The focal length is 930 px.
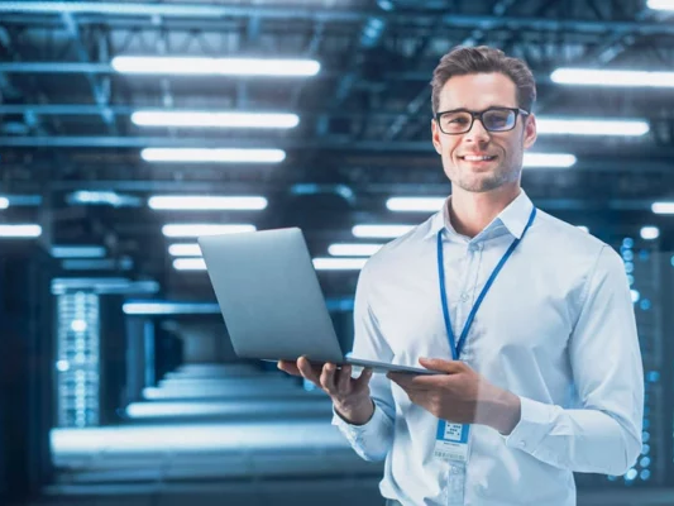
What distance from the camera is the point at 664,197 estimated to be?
34.0 feet

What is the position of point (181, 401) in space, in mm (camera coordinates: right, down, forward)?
(-3250, 3105, 19465)

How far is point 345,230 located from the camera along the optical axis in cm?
1078

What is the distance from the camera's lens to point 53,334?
24.7 feet

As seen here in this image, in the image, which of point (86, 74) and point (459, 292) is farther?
point (86, 74)

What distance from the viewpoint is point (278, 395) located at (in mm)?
20711

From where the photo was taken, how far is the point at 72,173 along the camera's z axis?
39.5ft

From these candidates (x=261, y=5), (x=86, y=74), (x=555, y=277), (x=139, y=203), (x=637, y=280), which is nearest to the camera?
(x=555, y=277)

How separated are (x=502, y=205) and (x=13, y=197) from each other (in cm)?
1134

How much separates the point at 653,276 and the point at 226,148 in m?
5.19

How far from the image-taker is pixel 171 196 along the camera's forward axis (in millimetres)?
12221

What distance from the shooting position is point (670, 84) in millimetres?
7168

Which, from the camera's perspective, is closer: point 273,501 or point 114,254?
point 273,501

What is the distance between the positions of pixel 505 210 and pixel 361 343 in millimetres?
334

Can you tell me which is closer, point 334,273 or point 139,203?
point 334,273

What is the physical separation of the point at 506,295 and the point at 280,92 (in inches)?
429

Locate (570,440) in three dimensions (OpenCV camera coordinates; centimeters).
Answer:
(33, 27, 133)

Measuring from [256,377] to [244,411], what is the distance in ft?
49.1

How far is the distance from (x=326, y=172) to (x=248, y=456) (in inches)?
158

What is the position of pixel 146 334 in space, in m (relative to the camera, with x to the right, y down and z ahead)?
(-3.39, 1.45, 16.53)

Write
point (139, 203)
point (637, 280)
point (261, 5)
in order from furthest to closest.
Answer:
point (139, 203)
point (261, 5)
point (637, 280)

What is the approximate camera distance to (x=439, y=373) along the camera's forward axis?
1.28 metres

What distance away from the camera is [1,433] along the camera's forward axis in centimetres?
663
